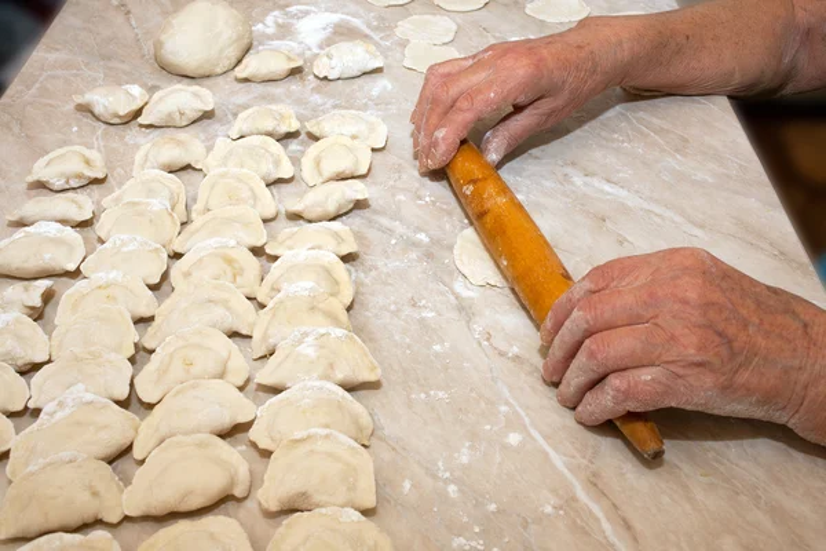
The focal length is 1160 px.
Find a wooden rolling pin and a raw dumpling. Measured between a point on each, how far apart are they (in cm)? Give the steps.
Wooden rolling pin: pixel (526, 261), depth ≈ 73.3 cm
Raw dumpling: pixel (73, 431), depth ≈ 66.5 cm
Difference in the image plane ≈ 28.5 cm
Depth difference = 73.3 - 66.5 = 6.8 cm
Straight-line distance = √(difference in the image plane² + depth difference²) = √(28.5² + 6.8²) = 29.3 cm
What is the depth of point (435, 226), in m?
0.809
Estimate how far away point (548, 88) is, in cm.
81.8
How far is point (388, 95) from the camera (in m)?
0.915
